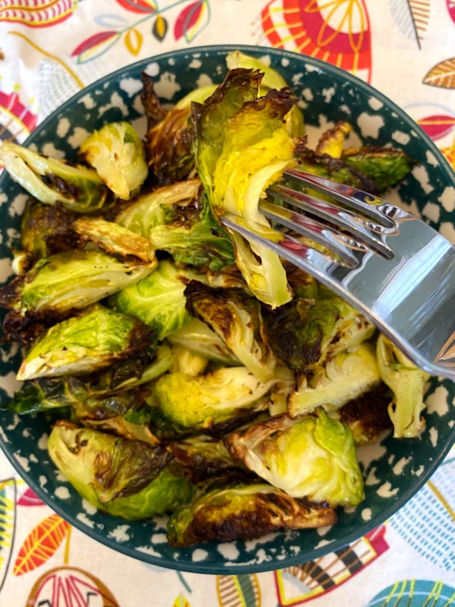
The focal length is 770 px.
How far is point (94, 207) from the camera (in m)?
0.205
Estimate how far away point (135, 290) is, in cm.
19.4
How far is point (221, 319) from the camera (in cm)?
18.8
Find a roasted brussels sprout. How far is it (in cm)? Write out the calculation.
Position in the image: (245, 168)
Edges: (234, 69), (263, 301)
Apparent size = sqrt((263 - 234)^2 + (301 - 69)^2) = 234 px
True size: about 4.8 cm
Depth = focal length * true size / apparent size = 770 * 4.8 / 234 = 15.8 cm
